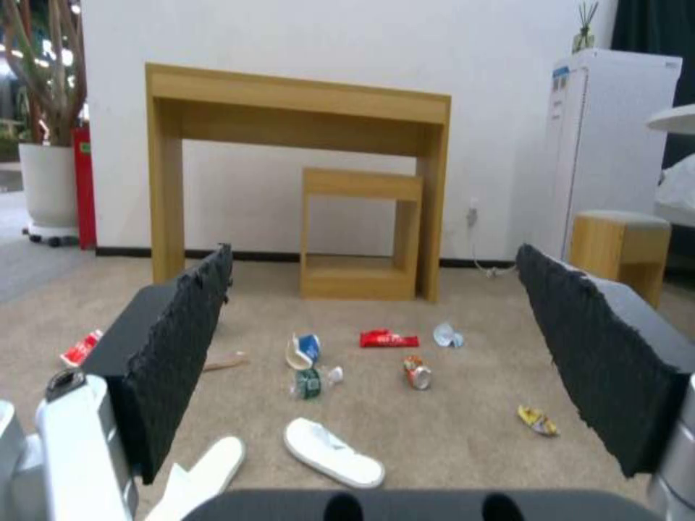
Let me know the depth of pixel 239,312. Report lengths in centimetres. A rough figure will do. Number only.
153
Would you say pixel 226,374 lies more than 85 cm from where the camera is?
Yes
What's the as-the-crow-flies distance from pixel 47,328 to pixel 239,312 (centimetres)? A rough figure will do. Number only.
68
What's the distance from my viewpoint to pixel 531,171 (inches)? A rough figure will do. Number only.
97
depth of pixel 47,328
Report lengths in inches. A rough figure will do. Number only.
50
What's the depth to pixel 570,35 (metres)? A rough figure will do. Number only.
2.36
